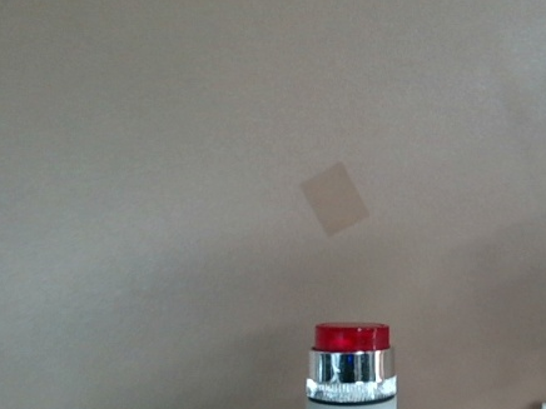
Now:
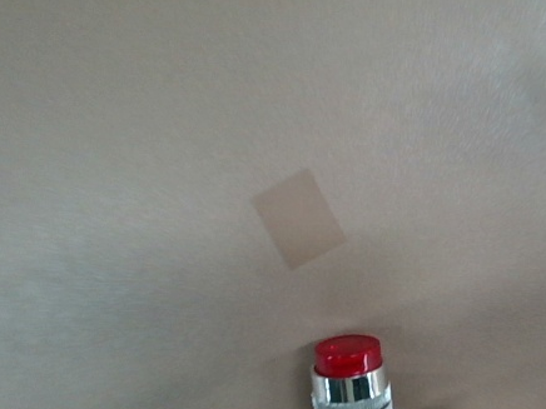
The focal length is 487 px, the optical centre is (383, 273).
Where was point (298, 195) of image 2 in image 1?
[334, 182]
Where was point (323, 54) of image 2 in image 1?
[352, 78]
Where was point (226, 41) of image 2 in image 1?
[282, 70]
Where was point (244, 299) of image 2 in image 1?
[294, 258]
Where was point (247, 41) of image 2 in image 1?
[297, 70]
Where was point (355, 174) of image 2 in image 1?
[375, 166]
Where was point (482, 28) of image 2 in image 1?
[470, 56]
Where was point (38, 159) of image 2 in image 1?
[149, 157]
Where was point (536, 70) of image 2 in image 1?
[511, 87]
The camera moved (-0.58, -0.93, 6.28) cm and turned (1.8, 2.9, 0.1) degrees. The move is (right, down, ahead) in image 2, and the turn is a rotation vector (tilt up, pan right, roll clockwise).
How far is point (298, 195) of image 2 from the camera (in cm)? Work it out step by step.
Match in image 1: (334, 182)
Lens distortion: small
With the camera's turn undone = (334, 182) rotated by (-1.8, -2.9, -0.1) degrees = (309, 197)
Disparity in x = 309 - 298 = 11 px
Pixels from centre = 309 - 383 = -74 px
Depth = (focal length * move right - pixels from centre * move ahead) / disparity = (487 * (-0.58) - (-74) * 6.28) / 11 = (-282.46 - (-464.72)) / 11 = 182.26 / 11 = 16.6 cm
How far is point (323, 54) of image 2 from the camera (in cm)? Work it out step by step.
Match in image 1: (352, 78)
Lens distortion: small
With the camera's turn undone = (352, 78) rotated by (-1.8, -2.9, -0.1) degrees = (327, 95)
Disparity in y = 95 - 54 = 41 px
Pixels from centre = 95 - 273 = -178 px
Depth = (focal length * move down - pixels from centre * move ahead) / disparity = (487 * (-0.93) - (-178) * 6.28) / 41 = (-452.91 - (-1117.84)) / 41 = 664.93 / 41 = 16.2 cm
